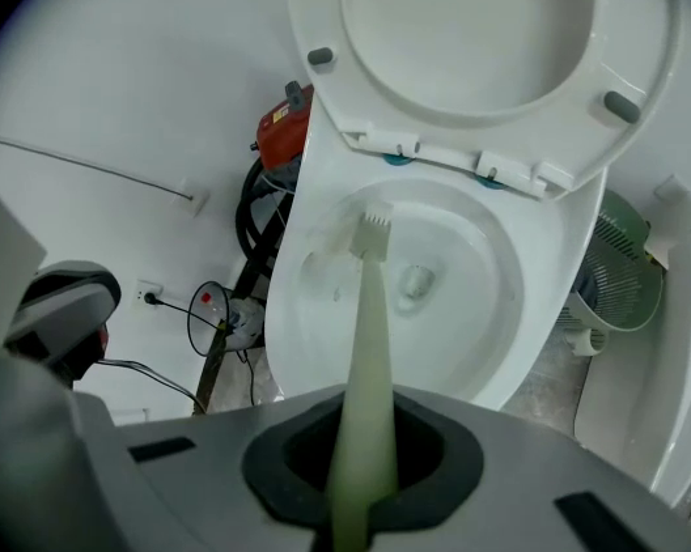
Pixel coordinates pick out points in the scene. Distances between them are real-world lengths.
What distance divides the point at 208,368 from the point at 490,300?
108.6 cm

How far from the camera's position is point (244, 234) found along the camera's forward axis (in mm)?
692

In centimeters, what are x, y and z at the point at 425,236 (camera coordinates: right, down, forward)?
(14.8, -7.6, 34.6)

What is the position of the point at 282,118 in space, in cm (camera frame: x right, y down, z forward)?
(-16.5, -38.7, 41.9)

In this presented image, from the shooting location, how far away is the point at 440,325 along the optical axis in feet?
1.08

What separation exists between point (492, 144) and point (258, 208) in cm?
77.0

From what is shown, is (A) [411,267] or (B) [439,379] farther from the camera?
(A) [411,267]

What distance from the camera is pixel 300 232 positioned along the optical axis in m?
0.31

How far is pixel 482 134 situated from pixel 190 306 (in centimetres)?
87.4

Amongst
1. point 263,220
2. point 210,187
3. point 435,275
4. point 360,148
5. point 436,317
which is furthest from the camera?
point 263,220

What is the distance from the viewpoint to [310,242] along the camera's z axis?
1.050ft

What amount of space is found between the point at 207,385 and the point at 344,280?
94.9 centimetres

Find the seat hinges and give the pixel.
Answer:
(399,157)

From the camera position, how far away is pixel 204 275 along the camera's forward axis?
68.0 centimetres

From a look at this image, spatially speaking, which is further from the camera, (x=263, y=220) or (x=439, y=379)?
(x=263, y=220)

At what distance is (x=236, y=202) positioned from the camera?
0.68 m

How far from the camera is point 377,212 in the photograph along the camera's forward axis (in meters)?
0.29

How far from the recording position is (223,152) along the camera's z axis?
1.851ft
